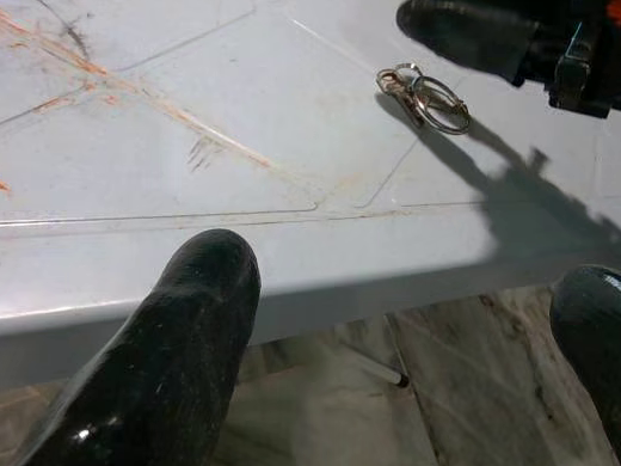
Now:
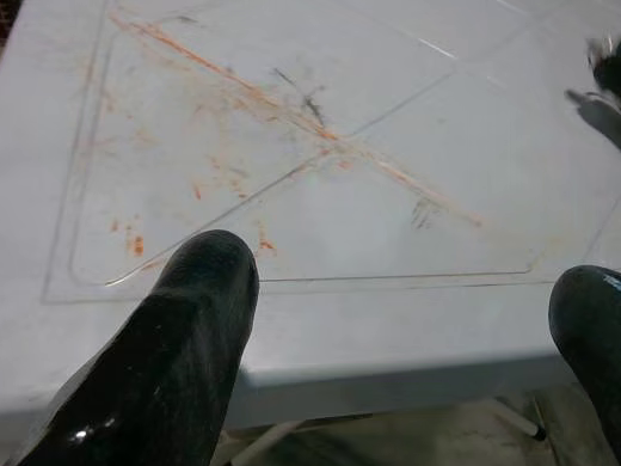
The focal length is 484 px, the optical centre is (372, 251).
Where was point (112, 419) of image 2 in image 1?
on the gripper
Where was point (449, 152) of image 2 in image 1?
[240, 92]
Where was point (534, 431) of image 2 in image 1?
[397, 379]
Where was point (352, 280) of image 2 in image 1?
[110, 221]
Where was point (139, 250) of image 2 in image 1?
out of view
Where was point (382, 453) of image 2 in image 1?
[250, 419]
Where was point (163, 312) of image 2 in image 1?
on the gripper
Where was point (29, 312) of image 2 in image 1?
out of view
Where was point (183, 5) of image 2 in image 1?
out of view
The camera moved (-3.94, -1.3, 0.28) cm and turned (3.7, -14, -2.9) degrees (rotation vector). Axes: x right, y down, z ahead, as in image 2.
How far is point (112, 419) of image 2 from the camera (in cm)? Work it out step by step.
In image 1: it moves with the camera, so can't triangulate
Depth by eye ≈ 5.5 cm
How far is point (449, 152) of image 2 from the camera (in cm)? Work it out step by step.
In image 1: (240, 92)
Lens distortion: small
With the camera's turn undone = (240, 92) rotated by (-3.7, 14, 2.9) degrees = (370, 127)
Parallax in x = 370 - 449 = -79 px
Pixels from centre = 370 - 372 = -2 px
Depth = (focal length × move right - pixels from centre × move ahead) / parallax = (484 × (-3.94) - (-2) × 0.28) / (-79) = (-1906.96 - (-0.56)) / (-79) = -1906.4 / (-79) = 24.1 cm
